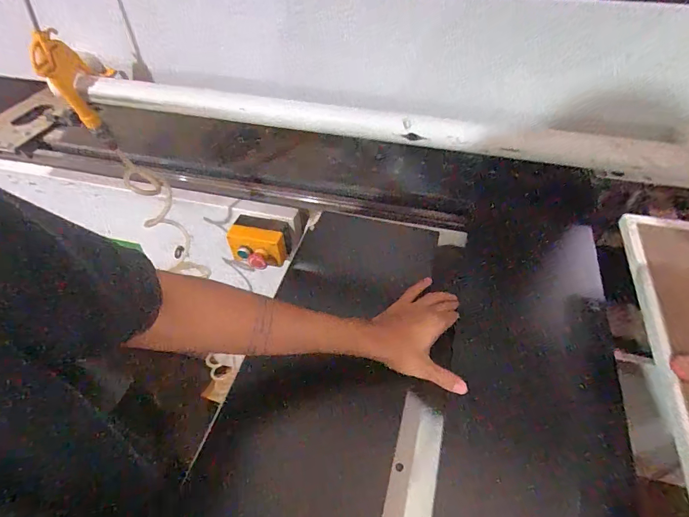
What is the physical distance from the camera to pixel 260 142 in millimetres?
826

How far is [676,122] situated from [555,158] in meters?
0.15

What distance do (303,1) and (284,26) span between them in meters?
0.06

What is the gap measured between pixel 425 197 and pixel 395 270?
20.3 centimetres

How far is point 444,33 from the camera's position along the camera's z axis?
434 millimetres

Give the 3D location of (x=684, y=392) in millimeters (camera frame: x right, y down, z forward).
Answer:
(345, 136, 400)

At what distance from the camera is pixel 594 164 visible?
415 mm

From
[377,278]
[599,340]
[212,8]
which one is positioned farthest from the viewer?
[377,278]

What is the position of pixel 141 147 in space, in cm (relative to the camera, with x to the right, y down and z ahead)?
(-45.4, -24.8, 88.1)

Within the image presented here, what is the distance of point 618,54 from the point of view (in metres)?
0.40

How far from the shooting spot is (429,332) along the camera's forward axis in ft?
1.65

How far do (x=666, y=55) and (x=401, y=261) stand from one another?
1.349 feet

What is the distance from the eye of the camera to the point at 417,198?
792 mm

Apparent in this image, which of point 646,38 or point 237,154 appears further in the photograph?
point 237,154

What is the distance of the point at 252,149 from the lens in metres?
0.84

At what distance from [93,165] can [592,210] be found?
1045 millimetres

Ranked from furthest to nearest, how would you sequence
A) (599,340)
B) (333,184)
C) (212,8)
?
(333,184) > (599,340) > (212,8)

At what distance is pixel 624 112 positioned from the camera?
43.6cm

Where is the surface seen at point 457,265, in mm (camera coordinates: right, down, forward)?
(191, 12, 668)

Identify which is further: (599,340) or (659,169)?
(599,340)

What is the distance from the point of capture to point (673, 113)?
423mm

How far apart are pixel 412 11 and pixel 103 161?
778 millimetres

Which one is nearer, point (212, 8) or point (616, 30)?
point (616, 30)
